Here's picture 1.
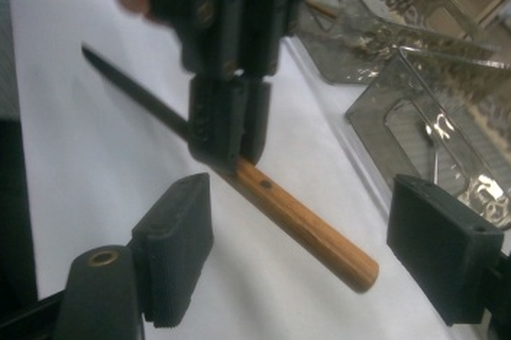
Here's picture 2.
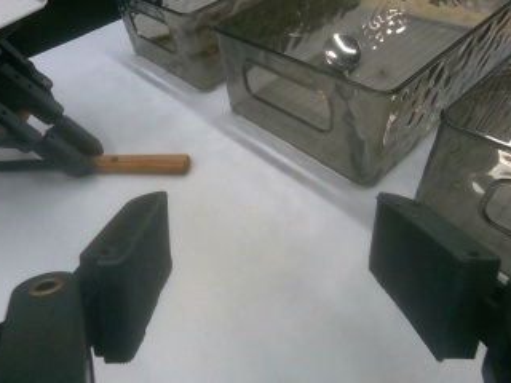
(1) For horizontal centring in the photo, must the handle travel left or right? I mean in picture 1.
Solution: left
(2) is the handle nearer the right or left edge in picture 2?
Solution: left
